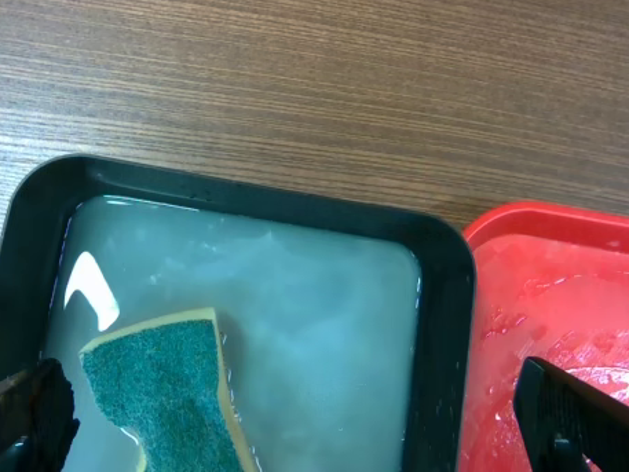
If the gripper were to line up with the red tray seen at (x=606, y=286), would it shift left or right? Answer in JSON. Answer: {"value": "right"}
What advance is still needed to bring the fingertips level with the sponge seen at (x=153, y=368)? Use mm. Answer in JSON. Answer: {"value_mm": 62}
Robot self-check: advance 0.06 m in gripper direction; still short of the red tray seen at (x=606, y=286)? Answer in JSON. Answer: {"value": true}
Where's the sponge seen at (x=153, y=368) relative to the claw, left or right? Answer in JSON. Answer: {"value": "left"}
